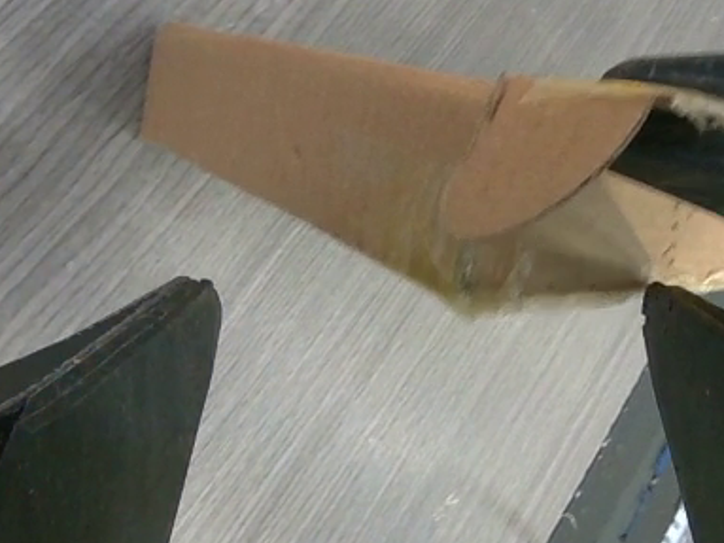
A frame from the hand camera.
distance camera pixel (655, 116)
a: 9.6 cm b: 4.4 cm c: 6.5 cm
a
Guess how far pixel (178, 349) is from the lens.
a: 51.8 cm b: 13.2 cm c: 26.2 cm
b
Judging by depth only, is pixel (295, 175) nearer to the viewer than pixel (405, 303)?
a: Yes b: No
a
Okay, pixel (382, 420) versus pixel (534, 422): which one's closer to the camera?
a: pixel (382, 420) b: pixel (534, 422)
a
